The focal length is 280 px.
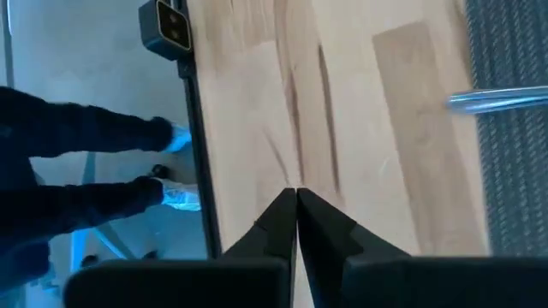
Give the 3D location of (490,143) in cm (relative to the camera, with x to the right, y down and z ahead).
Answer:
(16.3, -0.8, 20.7)

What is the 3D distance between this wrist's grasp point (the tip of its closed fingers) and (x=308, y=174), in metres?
0.154

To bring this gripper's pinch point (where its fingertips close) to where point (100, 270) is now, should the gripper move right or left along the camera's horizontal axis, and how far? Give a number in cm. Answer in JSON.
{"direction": "left", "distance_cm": 3.1}

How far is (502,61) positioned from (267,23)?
200 millimetres

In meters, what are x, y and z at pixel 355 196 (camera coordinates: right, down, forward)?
(0.073, 0.037, 0.245)

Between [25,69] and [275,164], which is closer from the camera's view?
[275,164]

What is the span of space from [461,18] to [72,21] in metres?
1.740

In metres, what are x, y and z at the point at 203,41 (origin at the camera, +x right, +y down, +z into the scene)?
(-0.077, -0.124, 0.306)

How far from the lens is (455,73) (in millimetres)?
214

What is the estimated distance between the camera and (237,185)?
0.953ft

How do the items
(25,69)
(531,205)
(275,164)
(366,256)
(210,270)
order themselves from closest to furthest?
(210,270) → (366,256) → (531,205) → (275,164) → (25,69)

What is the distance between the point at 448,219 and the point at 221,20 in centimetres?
28.6

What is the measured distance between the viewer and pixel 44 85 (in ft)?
4.750

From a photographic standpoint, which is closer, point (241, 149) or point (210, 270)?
point (210, 270)

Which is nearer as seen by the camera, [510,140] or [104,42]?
[510,140]

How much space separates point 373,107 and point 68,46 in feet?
5.537

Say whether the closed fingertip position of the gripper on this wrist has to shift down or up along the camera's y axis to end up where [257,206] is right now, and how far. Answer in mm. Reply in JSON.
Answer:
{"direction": "down", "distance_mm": 35}

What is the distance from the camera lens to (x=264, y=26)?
10.97 inches

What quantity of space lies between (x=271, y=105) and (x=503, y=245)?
22.0cm

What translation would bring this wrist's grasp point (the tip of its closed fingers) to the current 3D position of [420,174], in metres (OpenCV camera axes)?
(0.110, -0.001, 0.116)

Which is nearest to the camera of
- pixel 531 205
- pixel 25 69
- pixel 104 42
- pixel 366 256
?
pixel 366 256

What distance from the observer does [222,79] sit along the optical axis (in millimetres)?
297

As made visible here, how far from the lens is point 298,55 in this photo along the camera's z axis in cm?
26.5

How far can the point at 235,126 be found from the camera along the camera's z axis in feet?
0.955

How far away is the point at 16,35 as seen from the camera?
1.551 m

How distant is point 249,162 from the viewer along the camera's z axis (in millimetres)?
285

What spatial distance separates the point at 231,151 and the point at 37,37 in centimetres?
182.0
